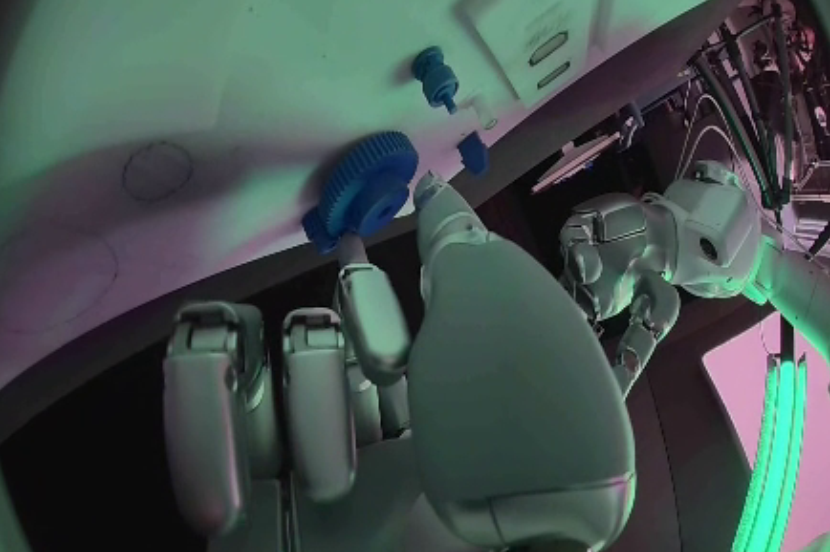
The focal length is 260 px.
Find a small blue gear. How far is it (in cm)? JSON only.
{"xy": [370, 186], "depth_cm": 12.2}
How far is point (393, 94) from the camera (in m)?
0.096
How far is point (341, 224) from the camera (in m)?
0.134
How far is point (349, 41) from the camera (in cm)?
6.1
